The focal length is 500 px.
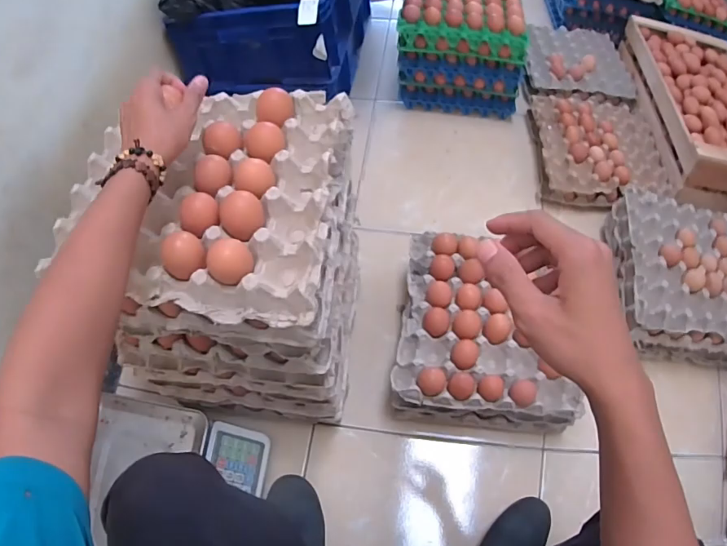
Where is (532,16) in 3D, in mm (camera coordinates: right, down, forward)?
(588, -883, 1494)

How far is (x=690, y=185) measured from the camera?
0.93m

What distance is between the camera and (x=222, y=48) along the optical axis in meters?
0.90

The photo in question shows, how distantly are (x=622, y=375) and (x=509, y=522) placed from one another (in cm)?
53.1

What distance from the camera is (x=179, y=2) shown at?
789mm

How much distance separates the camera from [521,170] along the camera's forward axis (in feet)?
3.60

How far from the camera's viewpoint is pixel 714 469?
73.4cm

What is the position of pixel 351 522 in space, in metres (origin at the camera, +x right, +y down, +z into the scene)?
(-0.016, 0.402, 0.741)

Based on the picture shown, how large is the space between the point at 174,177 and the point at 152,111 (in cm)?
10.8

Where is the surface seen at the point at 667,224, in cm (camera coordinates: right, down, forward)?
(58.1, -10.1, 83.0)

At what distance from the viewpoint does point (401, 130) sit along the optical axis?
116.9 centimetres

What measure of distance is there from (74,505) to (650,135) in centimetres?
127.7

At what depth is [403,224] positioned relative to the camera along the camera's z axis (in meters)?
1.03

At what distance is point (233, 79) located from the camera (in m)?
0.96

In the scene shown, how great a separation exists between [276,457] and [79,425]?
582 mm

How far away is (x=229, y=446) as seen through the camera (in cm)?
74.8
